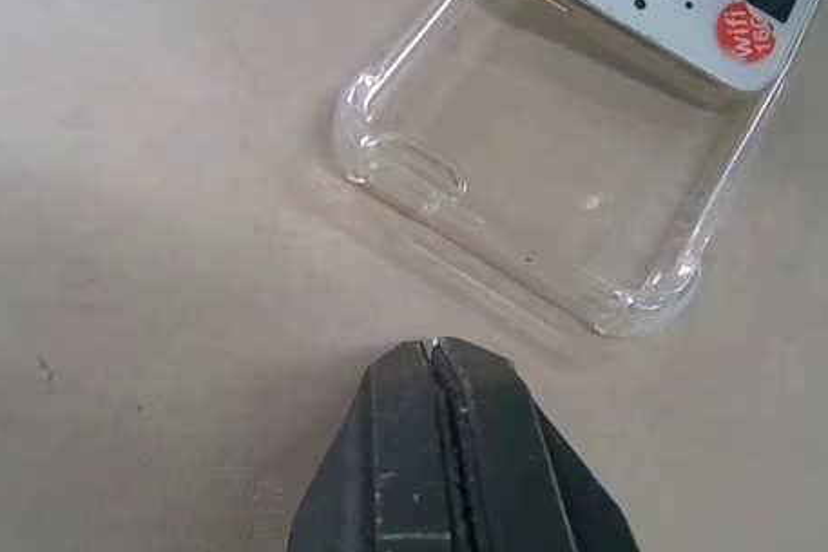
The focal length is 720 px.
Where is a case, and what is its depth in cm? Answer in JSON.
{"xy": [577, 174], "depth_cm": 11.8}
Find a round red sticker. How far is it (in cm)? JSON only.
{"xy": [745, 37], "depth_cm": 11.8}
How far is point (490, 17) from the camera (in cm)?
12.4
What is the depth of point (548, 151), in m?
0.12
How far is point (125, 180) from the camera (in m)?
0.11
